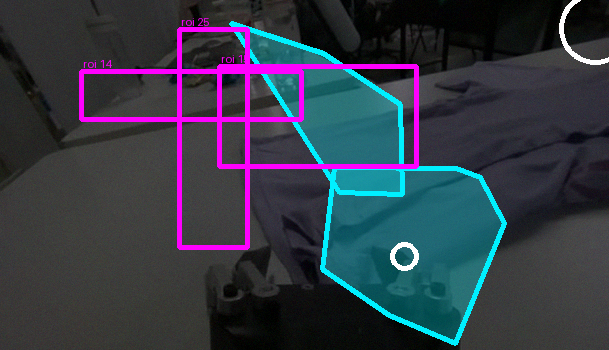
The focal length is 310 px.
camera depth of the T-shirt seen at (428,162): 320 millimetres.
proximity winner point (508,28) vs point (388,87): Point (388,87).
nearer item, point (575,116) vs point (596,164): Point (596,164).
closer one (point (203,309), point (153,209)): Point (203,309).
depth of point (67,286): 254 millimetres.
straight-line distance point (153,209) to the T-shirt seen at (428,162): 292 millimetres.
